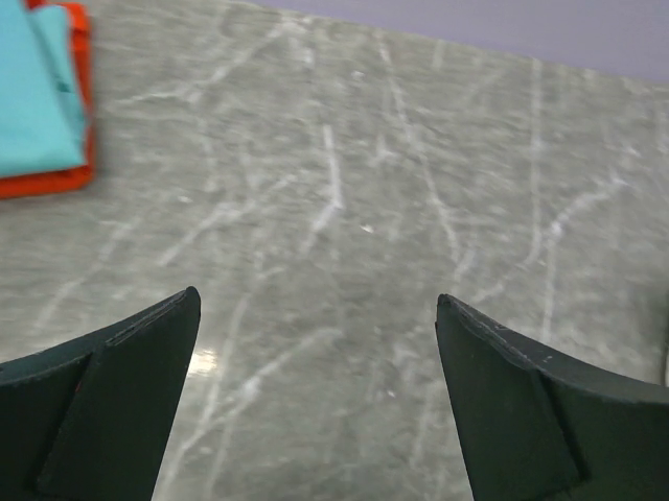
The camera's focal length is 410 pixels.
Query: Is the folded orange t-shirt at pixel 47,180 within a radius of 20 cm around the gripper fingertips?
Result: no
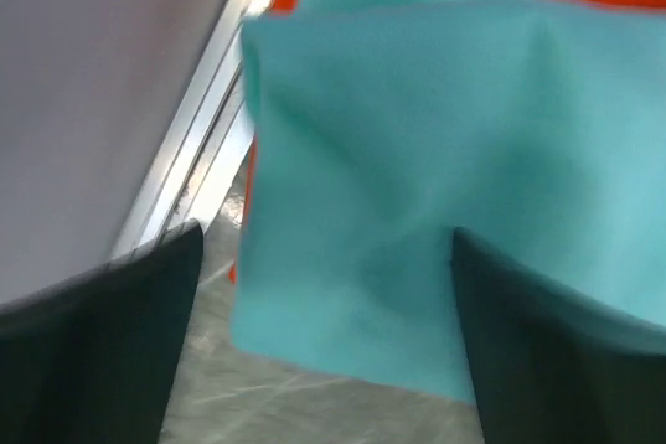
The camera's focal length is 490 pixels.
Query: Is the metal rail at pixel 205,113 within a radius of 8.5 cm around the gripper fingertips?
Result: no
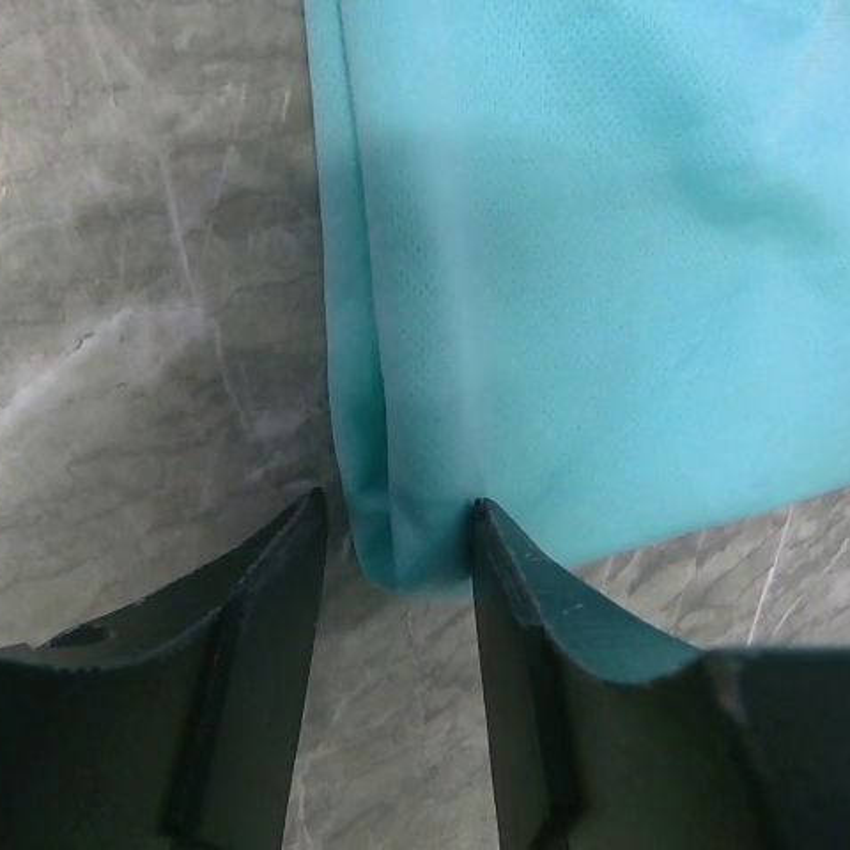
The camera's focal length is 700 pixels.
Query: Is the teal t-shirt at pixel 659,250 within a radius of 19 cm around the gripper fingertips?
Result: yes
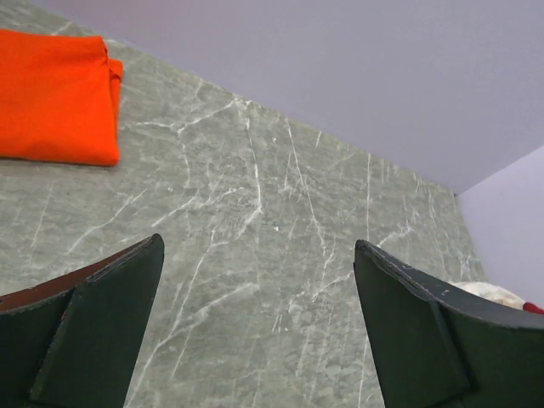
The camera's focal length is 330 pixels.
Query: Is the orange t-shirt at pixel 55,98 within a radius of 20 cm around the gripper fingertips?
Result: no
